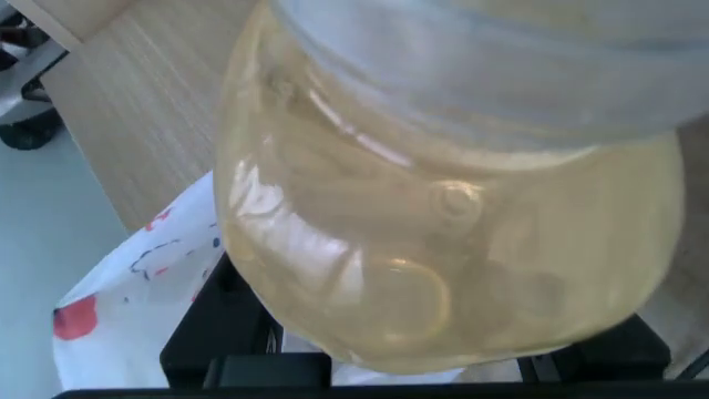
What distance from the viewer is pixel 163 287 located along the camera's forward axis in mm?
221

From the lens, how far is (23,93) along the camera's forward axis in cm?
123.3

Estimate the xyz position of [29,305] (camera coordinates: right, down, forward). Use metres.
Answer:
(-1.028, 0.344, 1.132)

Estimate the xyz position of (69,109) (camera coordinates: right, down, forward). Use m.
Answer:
(-0.309, -0.095, 0.389)

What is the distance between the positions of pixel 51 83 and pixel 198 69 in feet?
0.640

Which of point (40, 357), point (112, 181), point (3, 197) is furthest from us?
point (3, 197)

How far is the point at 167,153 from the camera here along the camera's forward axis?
0.332 metres

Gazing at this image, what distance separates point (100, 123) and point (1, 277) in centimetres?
127.5

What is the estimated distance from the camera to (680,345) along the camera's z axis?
0.198 m

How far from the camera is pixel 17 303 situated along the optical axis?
3.748 feet

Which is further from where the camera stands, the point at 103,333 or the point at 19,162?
the point at 19,162

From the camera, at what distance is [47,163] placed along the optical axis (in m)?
1.369

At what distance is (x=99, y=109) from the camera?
1.240 ft

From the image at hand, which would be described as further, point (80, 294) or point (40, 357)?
point (40, 357)

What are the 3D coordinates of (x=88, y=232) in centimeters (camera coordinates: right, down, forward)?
(-90.0, 11.9, 121.2)

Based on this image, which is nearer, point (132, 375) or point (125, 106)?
point (132, 375)

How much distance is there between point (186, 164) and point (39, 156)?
4.977 feet

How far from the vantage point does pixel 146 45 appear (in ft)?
1.336

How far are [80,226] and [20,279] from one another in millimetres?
240

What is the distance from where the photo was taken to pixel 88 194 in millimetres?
1276

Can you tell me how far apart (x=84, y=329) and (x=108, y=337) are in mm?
12

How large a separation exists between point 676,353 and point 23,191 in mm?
1804

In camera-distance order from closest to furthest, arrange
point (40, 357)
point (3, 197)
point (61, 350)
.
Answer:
point (61, 350) < point (40, 357) < point (3, 197)
